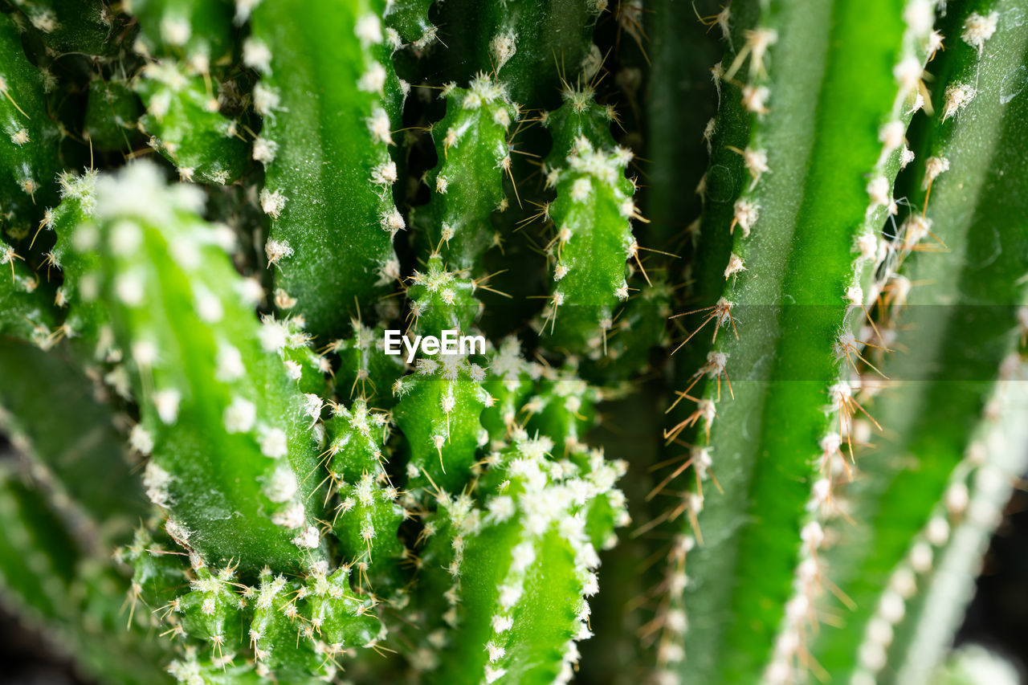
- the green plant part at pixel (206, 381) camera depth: 9.3 centimetres
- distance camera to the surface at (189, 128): 10.4 centimetres
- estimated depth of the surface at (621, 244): 11.3 centimetres
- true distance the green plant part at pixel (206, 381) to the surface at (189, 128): 2.8 centimetres
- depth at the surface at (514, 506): 10.7 centimetres
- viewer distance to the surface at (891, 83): 10.0 centimetres
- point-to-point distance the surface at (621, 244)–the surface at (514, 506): 3.1 centimetres
